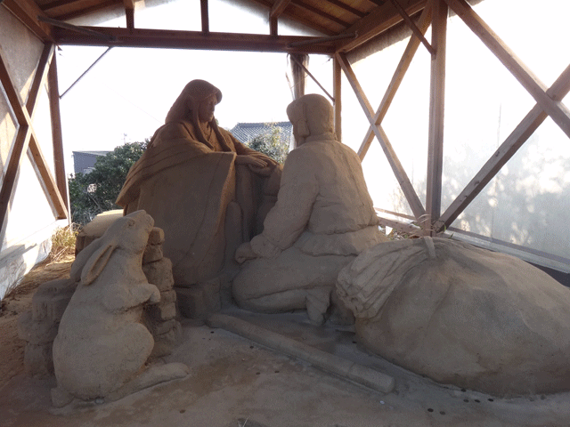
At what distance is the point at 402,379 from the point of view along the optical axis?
2262mm

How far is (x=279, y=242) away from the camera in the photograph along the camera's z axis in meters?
3.08

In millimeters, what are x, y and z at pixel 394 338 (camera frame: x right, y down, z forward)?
(640, 734, 2354)

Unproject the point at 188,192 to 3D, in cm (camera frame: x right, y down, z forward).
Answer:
(-79, -17, 329)

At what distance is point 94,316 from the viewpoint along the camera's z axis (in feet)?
7.07

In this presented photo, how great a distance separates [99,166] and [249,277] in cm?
674

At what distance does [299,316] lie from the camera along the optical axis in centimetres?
307

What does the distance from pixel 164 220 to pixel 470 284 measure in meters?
2.28

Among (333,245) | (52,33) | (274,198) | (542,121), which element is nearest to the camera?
(333,245)

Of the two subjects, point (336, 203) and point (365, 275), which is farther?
point (336, 203)

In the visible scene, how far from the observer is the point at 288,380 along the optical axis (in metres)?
2.30

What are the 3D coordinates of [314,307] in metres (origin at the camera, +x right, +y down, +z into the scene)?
(0.22, 0.69, 2.95)

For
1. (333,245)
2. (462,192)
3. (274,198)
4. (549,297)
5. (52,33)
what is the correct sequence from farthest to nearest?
(52,33), (462,192), (274,198), (333,245), (549,297)

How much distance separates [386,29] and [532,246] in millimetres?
4152

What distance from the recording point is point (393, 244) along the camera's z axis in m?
2.51

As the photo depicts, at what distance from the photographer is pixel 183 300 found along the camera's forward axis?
309 cm

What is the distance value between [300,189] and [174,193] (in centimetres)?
107

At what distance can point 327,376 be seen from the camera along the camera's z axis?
233 cm

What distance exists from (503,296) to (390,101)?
505 centimetres

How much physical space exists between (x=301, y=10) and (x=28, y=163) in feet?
16.5

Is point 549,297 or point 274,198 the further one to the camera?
point 274,198

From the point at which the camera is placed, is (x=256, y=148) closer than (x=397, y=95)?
No

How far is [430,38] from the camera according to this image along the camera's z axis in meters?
5.66
